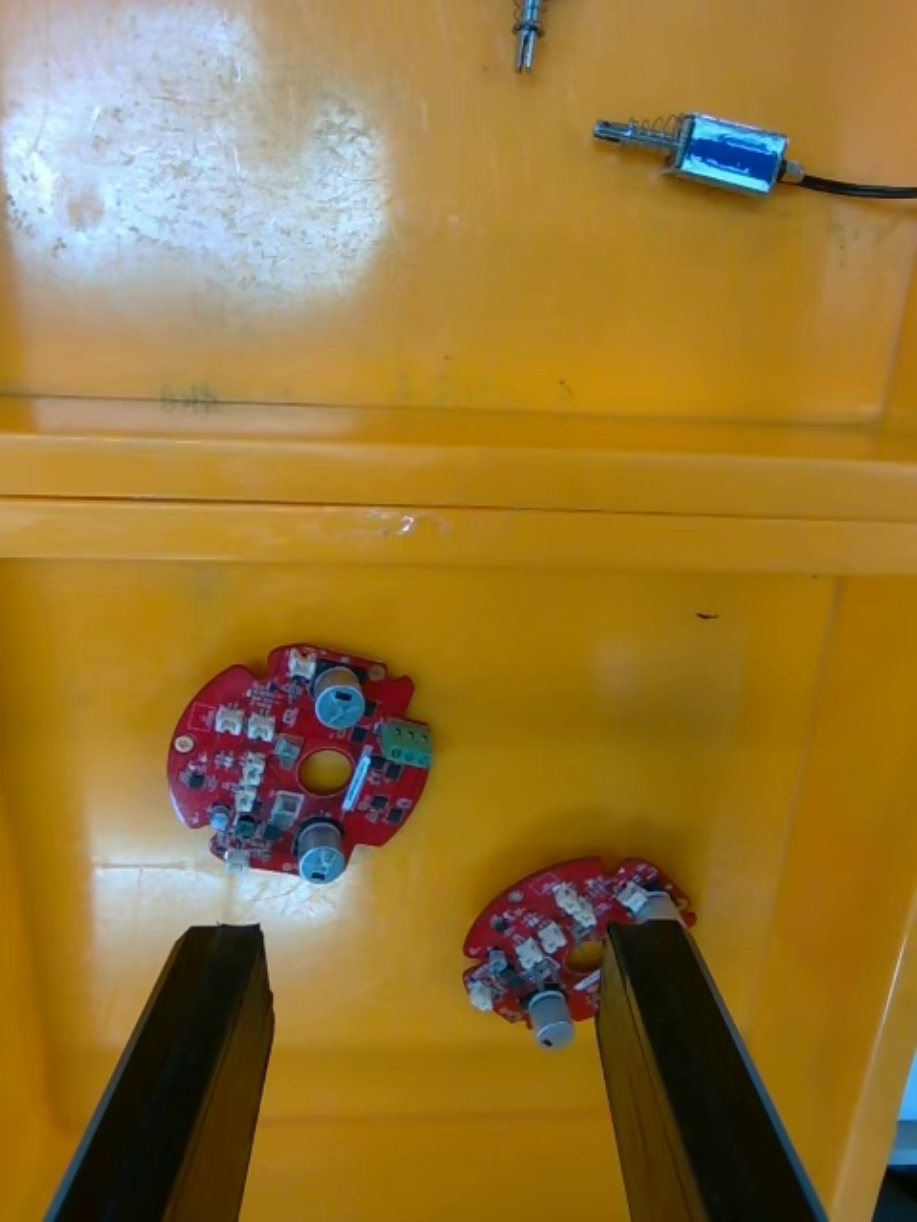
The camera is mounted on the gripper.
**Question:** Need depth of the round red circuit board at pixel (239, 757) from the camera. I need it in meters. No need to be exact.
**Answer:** I'd say 0.26m.

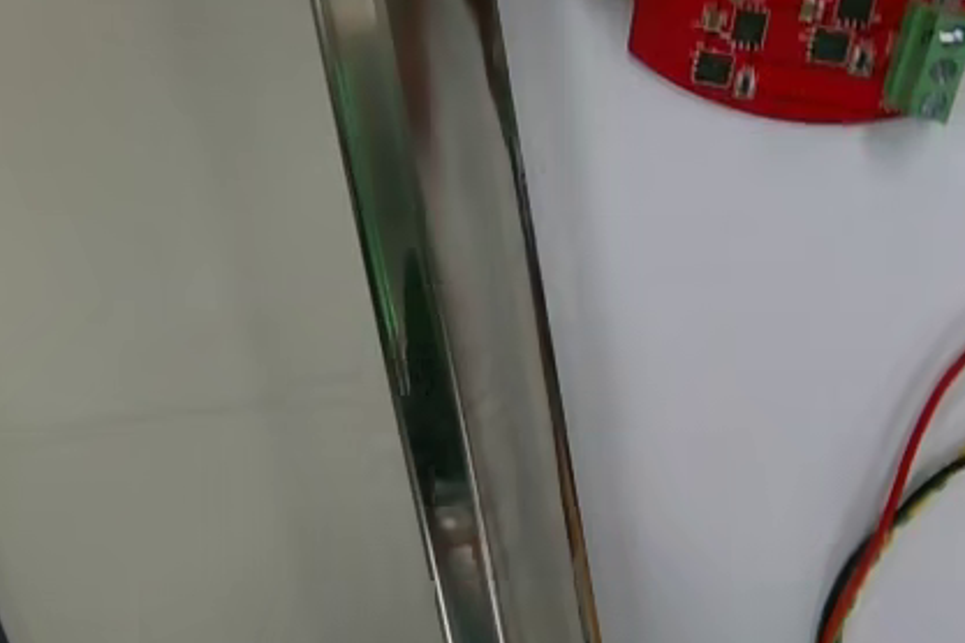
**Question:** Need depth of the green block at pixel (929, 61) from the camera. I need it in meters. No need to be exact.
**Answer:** I'd say 0.14m.

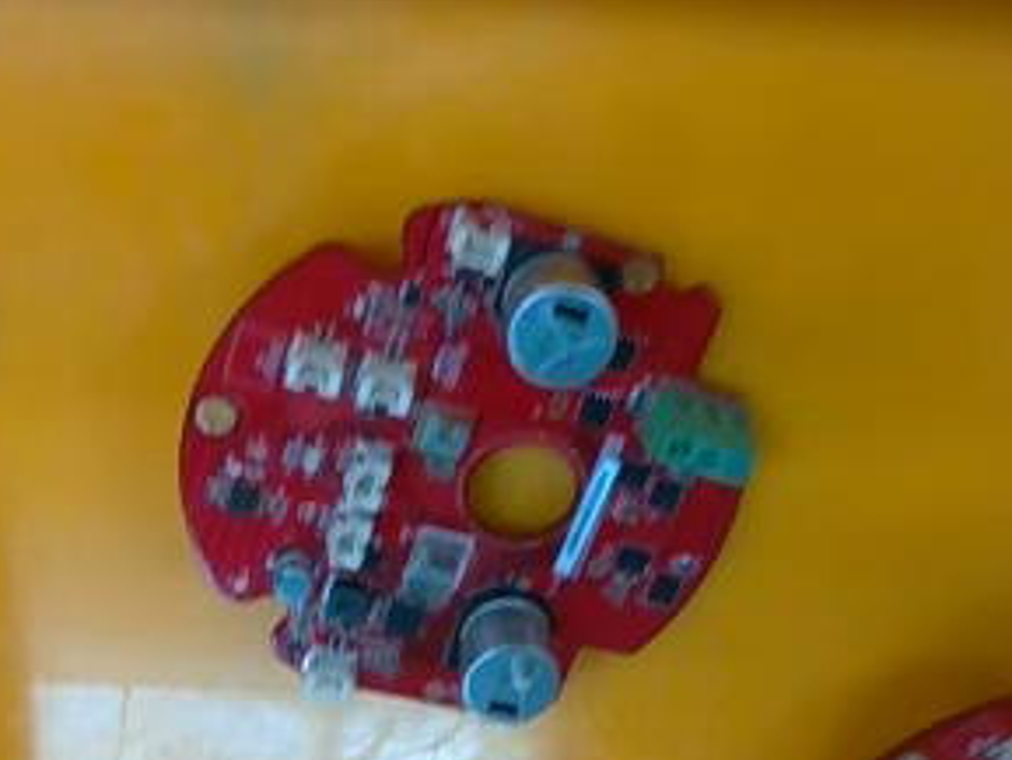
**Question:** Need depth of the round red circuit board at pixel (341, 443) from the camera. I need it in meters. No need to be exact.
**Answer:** I'd say 0.22m.

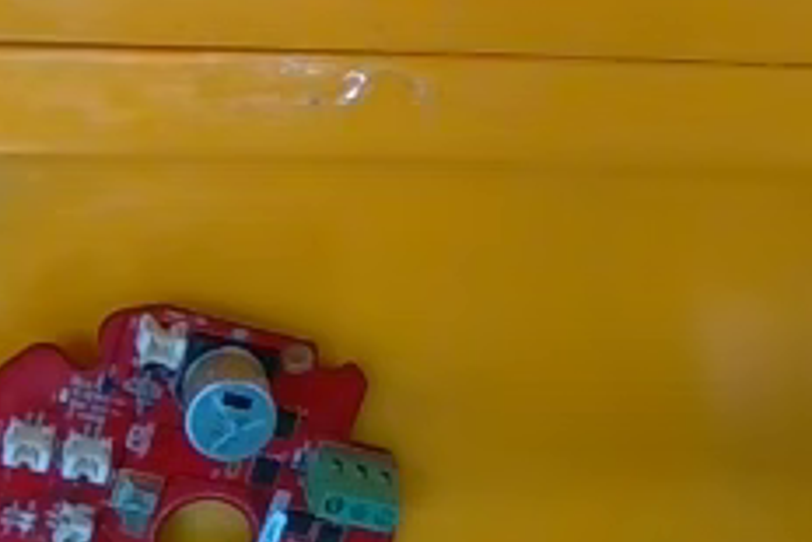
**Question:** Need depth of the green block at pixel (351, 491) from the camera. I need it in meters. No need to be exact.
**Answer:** I'd say 0.26m.

